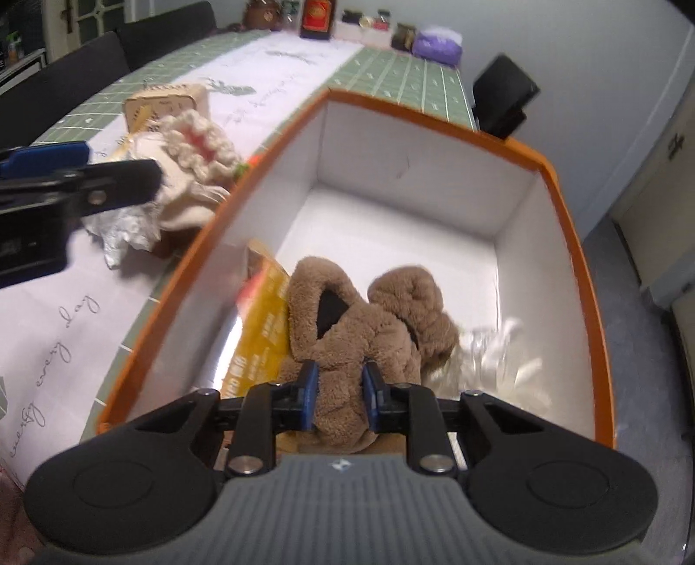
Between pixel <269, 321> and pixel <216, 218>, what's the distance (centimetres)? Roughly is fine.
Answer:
Just about 6 cm.
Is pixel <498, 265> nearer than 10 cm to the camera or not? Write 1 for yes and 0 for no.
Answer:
0
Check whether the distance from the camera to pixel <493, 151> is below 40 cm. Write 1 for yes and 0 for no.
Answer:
1
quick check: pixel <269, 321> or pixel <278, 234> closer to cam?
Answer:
The nearer one is pixel <269, 321>.
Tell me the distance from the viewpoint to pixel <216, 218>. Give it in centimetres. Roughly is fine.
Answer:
Maybe 14 cm.
